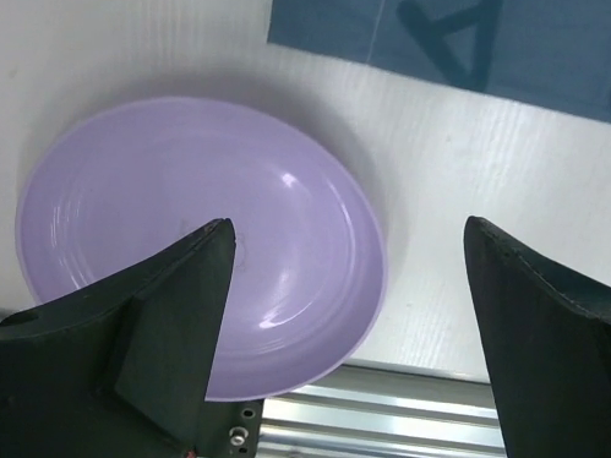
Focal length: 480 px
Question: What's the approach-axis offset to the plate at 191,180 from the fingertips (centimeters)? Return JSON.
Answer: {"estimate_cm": 8.3}

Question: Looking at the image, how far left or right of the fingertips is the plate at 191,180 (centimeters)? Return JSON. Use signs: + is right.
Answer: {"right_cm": -8.6}

